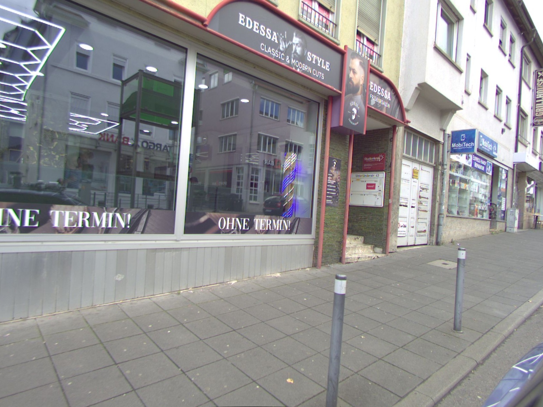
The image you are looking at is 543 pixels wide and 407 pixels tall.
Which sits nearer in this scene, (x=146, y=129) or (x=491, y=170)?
(x=491, y=170)

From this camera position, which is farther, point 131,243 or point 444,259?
point 444,259

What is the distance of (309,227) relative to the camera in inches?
250

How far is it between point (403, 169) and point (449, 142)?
2.89 m

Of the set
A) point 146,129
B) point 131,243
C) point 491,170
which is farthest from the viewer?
point 146,129

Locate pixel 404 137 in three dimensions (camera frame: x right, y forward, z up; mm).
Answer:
(3339, 8692, 1613)

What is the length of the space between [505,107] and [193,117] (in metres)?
15.4

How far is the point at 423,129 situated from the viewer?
30.8 feet

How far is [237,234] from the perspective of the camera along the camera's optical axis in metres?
5.15

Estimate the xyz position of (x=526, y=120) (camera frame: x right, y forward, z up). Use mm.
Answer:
(13395, 18509, 4201)

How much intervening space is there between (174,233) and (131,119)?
6.05 metres

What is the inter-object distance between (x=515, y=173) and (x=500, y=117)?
3442mm

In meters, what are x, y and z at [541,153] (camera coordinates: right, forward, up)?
(15.83, 20.68, 2.83)

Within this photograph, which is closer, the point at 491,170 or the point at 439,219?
the point at 439,219

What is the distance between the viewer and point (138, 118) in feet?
30.0

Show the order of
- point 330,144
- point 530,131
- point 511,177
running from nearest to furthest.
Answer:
point 330,144 < point 511,177 < point 530,131

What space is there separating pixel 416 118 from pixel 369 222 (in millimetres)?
3006

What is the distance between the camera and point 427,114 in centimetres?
957

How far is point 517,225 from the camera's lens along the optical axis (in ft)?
52.1

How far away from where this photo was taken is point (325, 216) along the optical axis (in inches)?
257

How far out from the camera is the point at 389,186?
8.32 metres

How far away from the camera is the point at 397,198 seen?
28.1ft

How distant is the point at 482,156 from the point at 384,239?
7.46 m
